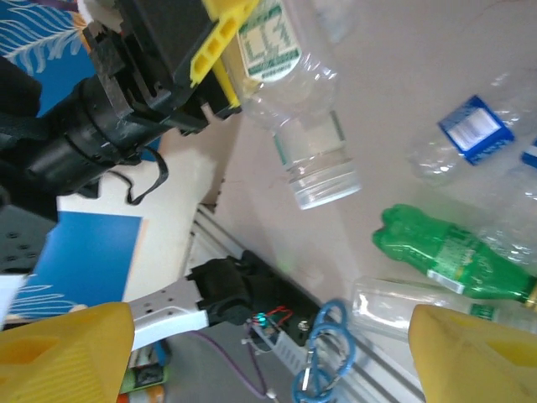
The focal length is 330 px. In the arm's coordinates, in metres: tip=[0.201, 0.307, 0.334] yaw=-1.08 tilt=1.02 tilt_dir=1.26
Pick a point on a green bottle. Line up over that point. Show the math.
Green bottle: at (437, 247)
Where the gripper would land: (525, 284)
Offset right in the image: about -0.060 m
Offset up in the image: about 0.033 m
Image right, in the arm's axes = (cos(yaw), sin(yaw)) = (cos(-1.08), sin(-1.08)) = (0.471, -0.882)
Image up, in the arm's axes = (-sin(yaw), cos(yaw)) = (0.882, 0.471)
Move = offset right * image right + offset up * image up = -0.060 * (0.471, -0.882) + 0.033 * (0.882, 0.471) = (0.001, 0.068) m
New position = tip + move = (0.201, 0.307) + (0.001, 0.068) = (0.202, 0.375) m
Distance to move = sqrt(0.001^2 + 0.068^2) = 0.068 m
Already lined up (within 0.02 m)? 0.068 >= 0.02, so no
